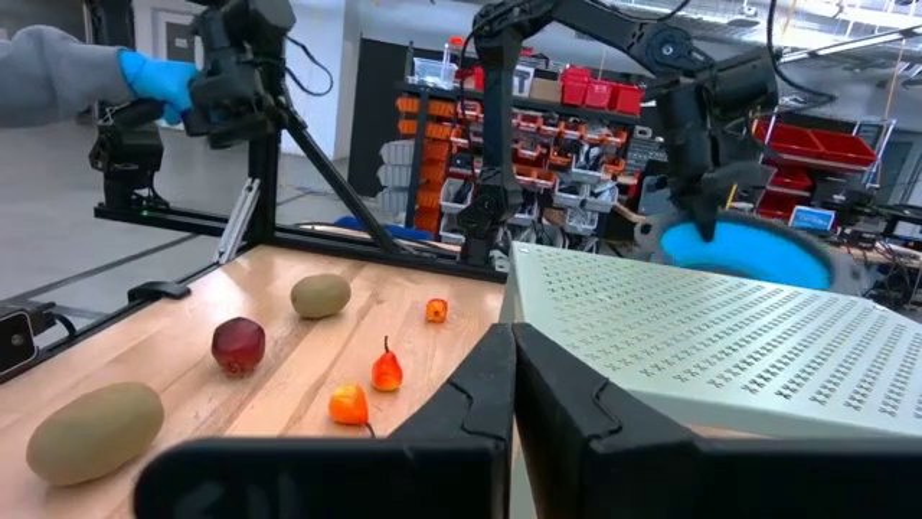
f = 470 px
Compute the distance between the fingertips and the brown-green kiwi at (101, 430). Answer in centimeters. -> about 30.1 centimetres
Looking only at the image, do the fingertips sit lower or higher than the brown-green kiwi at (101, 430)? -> higher
